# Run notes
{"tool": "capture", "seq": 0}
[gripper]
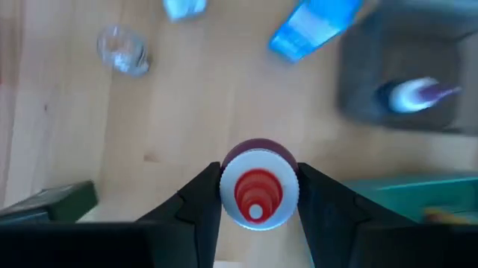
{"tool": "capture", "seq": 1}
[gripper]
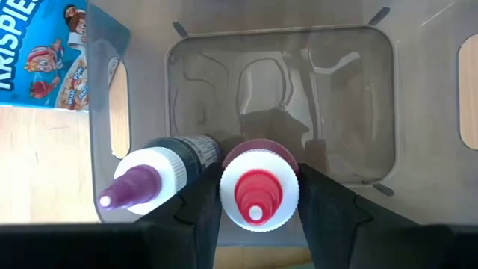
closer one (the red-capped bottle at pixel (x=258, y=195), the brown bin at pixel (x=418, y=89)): red-capped bottle
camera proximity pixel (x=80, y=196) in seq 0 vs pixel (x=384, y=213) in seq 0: pixel (x=384, y=213) in seq 0
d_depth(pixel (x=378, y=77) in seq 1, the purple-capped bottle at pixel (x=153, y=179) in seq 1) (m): 0.09
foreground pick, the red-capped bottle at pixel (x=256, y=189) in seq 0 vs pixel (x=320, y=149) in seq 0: red-capped bottle at pixel (x=256, y=189) in seq 0
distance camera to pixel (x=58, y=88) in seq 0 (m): 0.27
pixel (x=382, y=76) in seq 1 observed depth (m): 0.18
